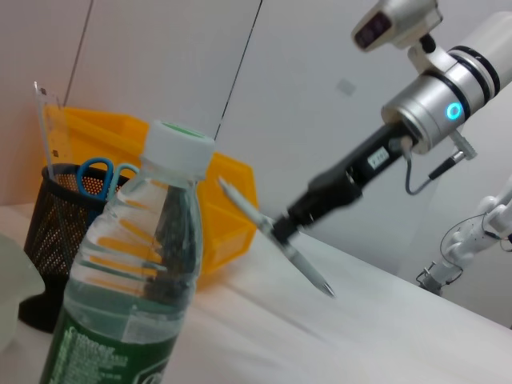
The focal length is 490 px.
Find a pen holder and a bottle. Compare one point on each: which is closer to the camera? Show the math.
Pen holder: at (62, 211), depth: about 32.9 cm
Bottle: at (130, 288), depth: about 21.5 cm
Comparison: 21.5 < 32.9
Closer: bottle
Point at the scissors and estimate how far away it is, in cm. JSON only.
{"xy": [107, 188], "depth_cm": 38.0}
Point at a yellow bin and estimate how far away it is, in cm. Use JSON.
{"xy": [114, 136], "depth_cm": 46.8}
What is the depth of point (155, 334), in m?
0.22
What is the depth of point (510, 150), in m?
2.28
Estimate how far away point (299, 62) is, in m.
0.87
